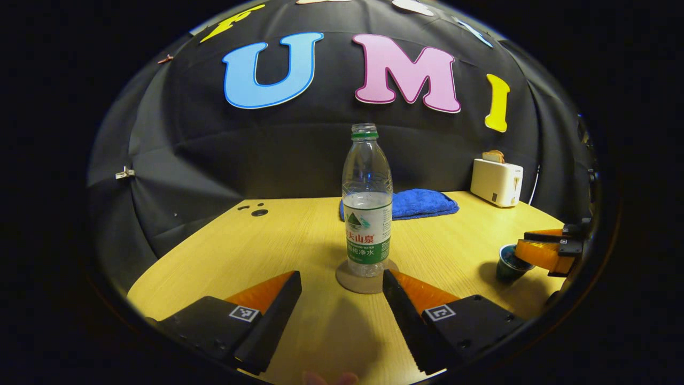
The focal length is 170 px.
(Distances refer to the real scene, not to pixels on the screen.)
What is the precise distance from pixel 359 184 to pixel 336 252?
6.88 inches

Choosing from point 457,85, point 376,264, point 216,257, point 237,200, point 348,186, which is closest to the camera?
point 348,186

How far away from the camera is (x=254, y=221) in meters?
0.418

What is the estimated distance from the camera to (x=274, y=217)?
442 millimetres

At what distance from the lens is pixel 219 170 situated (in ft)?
1.486

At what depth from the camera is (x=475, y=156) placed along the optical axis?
507mm

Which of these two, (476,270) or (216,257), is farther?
(216,257)

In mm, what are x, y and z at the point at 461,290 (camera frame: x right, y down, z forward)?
(163, 150, 165)

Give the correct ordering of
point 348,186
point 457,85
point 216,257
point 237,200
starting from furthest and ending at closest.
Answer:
point 237,200 > point 457,85 > point 216,257 > point 348,186

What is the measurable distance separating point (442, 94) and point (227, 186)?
2.549 ft

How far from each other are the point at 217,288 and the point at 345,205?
0.820 ft

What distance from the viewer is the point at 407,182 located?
21.38 inches

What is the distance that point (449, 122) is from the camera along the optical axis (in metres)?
0.431

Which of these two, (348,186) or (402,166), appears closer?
(348,186)

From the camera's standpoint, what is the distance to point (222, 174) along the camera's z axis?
0.463 metres

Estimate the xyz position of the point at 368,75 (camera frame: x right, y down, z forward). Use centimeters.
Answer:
(6.2, -36.1, 34.7)

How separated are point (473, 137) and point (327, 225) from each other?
59.9 cm

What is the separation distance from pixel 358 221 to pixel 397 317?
0.412ft

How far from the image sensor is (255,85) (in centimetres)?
32.8

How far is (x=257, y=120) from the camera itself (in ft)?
1.276

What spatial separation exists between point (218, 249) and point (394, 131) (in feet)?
1.810

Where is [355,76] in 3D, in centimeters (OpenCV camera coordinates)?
(2.6, -35.6, 34.8)

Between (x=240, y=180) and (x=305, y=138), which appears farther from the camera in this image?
(x=240, y=180)
